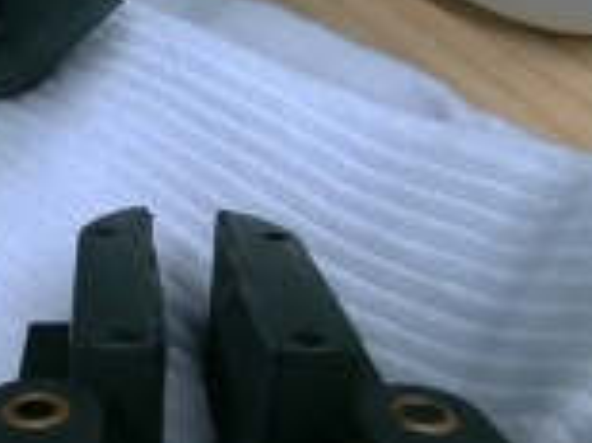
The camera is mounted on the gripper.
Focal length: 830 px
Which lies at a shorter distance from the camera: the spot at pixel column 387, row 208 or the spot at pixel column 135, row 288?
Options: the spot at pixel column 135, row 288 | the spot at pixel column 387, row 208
the spot at pixel column 135, row 288

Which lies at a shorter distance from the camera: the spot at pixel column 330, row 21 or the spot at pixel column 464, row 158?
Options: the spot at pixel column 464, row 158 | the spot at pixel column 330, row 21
the spot at pixel column 464, row 158

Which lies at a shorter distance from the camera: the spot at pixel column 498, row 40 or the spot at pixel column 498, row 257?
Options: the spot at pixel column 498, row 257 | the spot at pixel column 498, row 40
the spot at pixel column 498, row 257

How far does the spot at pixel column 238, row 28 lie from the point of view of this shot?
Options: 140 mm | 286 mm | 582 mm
140 mm

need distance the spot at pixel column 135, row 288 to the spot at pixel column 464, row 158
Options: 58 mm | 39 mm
58 mm

